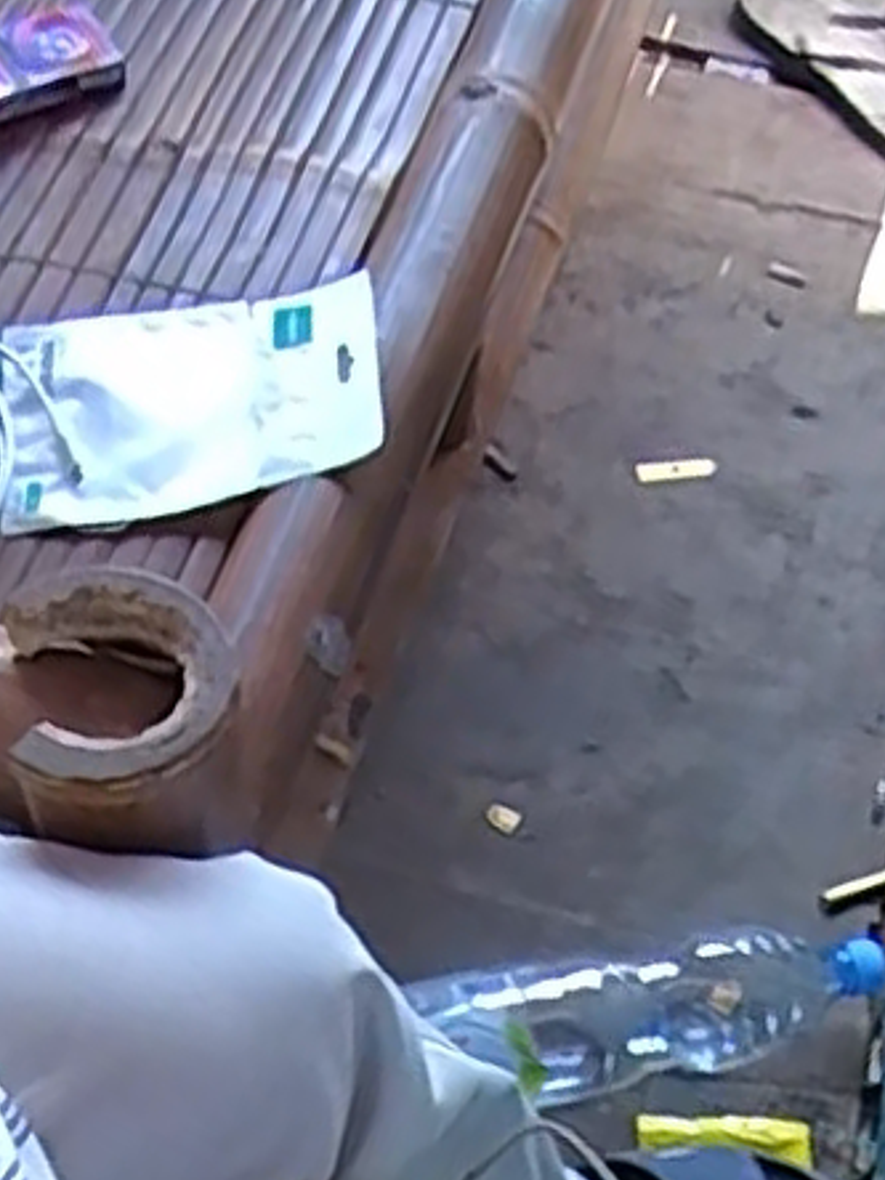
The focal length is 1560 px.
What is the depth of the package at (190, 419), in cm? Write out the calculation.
Endpoints: (9, 438), (381, 377)
Actual size ≈ 18.6 cm
Size in the image = √((381 − 9)² + (438 − 377)²) = 377 px
Depth = focal length × actual size ÷ size in the image = 1560 × 18.6 ÷ 377 = 77.0 cm
